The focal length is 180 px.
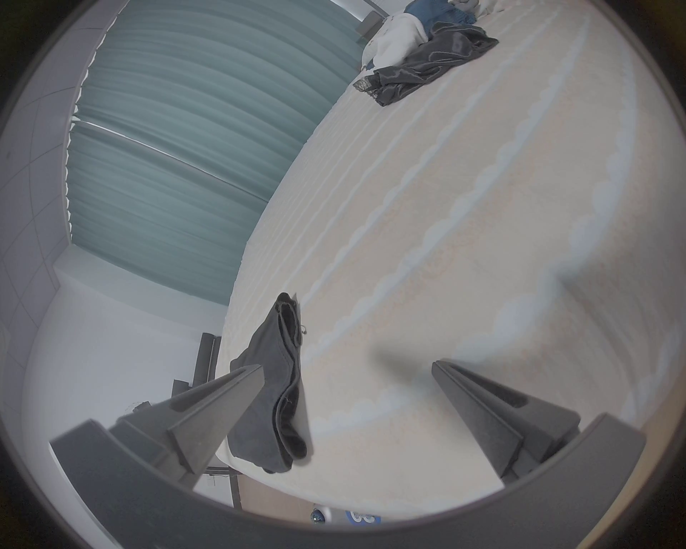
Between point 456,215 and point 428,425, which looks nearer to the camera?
point 428,425

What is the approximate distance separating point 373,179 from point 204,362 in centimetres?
247.9

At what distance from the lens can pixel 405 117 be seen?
0.679ft

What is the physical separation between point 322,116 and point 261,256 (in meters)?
1.297

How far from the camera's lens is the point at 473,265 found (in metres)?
0.095

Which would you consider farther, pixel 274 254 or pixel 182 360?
pixel 182 360

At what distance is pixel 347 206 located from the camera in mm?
244

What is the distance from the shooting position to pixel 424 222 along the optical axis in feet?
0.442

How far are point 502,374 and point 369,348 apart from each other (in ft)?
0.296

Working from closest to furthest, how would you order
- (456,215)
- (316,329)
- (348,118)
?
(456,215) < (316,329) < (348,118)

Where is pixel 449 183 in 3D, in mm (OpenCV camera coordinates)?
(85, -73, 126)

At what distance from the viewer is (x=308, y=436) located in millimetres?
145

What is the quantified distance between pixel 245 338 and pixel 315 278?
1.106 feet

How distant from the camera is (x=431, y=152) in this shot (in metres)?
0.151

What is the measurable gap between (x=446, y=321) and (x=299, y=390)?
0.566 feet

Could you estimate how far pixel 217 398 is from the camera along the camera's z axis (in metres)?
0.054

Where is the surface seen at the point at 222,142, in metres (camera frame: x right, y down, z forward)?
(-0.947, -1.047, 1.111)

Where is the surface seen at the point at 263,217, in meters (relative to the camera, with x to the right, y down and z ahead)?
(-0.504, -0.365, 1.099)

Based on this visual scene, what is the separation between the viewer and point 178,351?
5.864 feet

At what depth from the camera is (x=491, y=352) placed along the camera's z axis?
2.84 inches

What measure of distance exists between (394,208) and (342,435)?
0.204 m

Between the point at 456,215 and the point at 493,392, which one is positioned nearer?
the point at 493,392

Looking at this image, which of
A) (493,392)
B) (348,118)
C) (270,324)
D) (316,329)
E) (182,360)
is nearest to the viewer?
(493,392)
